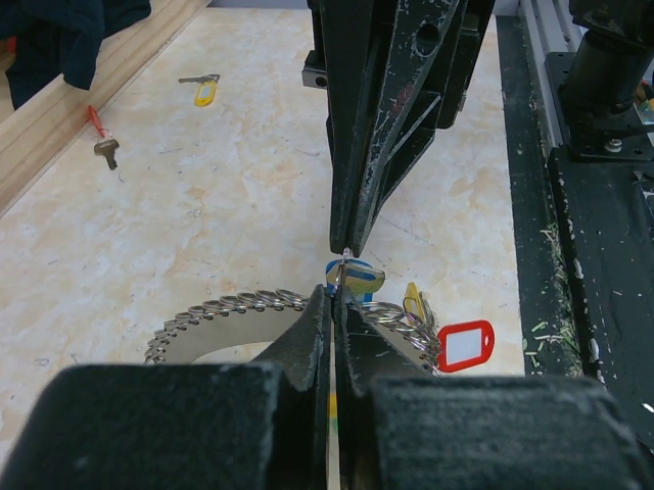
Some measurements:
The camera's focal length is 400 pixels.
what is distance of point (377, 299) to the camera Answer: 0.282 m.
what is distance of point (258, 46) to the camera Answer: 0.550 m.
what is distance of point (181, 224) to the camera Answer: 0.341 m.
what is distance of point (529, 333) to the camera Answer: 0.276 m.
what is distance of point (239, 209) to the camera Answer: 0.347 m.
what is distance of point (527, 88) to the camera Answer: 0.465 m.
